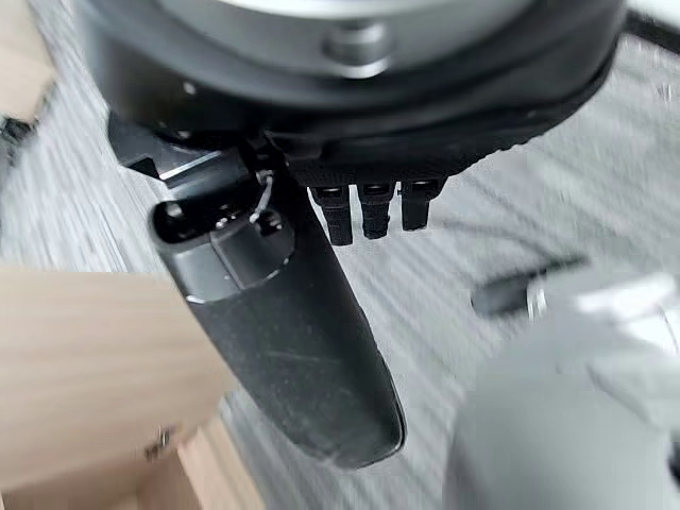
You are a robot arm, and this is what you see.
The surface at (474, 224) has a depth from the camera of 24.1 inches.
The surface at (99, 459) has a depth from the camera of 21.3 inches.
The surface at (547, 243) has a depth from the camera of 21.7 inches.
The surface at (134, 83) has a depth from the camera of 2.0 inches.
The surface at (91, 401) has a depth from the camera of 18.2 inches.
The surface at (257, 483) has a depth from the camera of 28.7 inches.
